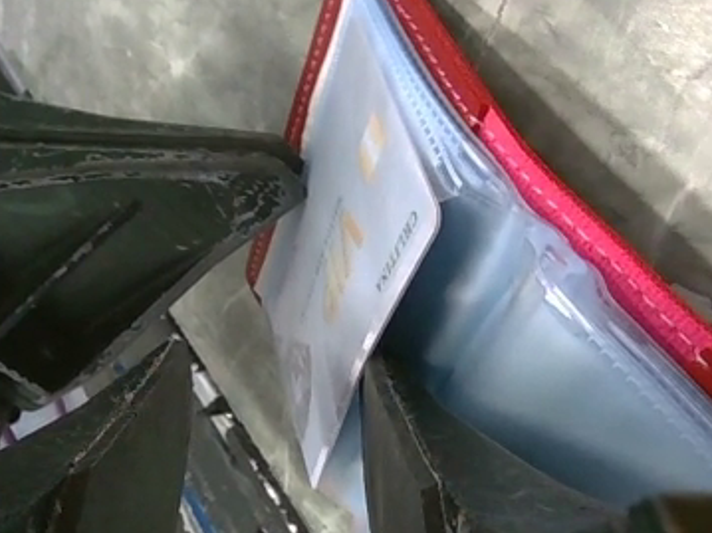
Operator: Sideways distance, fingertips to the VIP card located at (357, 240)? Report lengths in mm.
Robot: 16 mm to the right.
Operator: Lateral offset direction of the card holder located at (584, 218) relative to the TCP: left or right?
Robot: Right.
Operator: how far do I still have to push forward to be even with the VIP card located at (357, 240)
Report lengths in mm.
Robot: 17 mm.
